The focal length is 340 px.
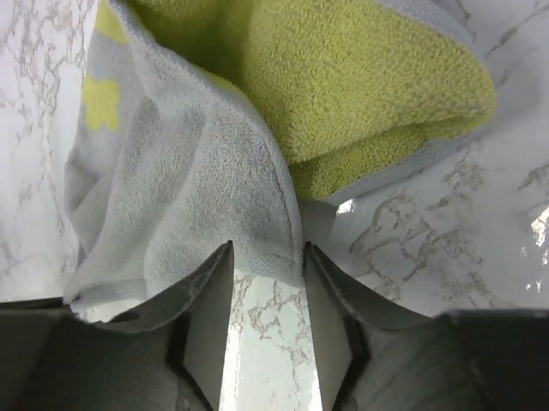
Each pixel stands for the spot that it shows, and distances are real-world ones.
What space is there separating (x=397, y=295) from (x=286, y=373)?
76 mm

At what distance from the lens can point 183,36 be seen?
14.8 centimetres

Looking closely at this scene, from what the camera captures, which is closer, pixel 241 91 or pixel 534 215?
pixel 534 215

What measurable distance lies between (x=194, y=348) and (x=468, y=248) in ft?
0.33

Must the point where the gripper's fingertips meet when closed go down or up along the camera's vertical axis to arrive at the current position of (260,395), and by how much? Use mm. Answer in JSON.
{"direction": "down", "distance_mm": 84}

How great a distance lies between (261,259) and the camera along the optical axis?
15.2 cm

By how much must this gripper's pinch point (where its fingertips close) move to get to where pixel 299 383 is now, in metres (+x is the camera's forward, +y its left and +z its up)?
(0.019, -0.015, -0.069)

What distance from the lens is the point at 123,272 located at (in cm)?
21.1

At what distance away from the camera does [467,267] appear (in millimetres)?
120

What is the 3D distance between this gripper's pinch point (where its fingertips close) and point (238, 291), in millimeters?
46

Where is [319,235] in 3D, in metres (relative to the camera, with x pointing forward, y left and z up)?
(0.151, -0.021, -0.013)

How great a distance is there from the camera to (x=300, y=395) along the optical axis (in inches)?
6.64

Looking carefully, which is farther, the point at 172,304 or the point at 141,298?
the point at 141,298

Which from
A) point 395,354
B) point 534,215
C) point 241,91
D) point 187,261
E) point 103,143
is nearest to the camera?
point 395,354

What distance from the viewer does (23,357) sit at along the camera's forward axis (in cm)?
3.2

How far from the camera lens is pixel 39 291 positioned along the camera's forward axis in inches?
13.14

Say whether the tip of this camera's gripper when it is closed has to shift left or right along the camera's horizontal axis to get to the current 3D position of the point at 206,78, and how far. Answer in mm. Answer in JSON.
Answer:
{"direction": "left", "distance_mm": 25}

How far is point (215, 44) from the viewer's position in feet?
0.48

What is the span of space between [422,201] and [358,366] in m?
0.09

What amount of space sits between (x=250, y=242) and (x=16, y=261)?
0.34 m

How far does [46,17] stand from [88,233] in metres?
0.17

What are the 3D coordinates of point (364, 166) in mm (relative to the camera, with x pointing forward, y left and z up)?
(121, -33, 14)

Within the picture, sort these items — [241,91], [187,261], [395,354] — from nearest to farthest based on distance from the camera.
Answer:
[395,354], [241,91], [187,261]

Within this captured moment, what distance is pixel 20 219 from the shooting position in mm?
336

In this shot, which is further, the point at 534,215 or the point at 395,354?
the point at 534,215

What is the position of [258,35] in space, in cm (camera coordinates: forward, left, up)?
(12.9, 0.6, 6.6)
